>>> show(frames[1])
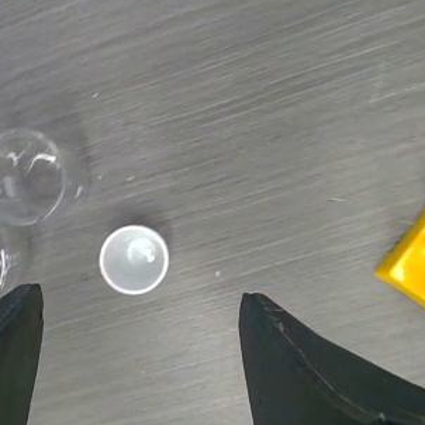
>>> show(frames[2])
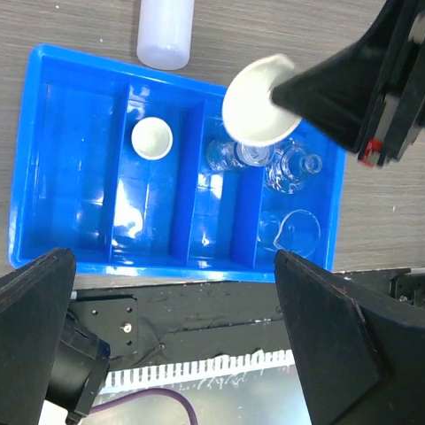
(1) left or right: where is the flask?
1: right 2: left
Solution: 1
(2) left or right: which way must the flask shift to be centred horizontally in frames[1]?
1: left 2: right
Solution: 2
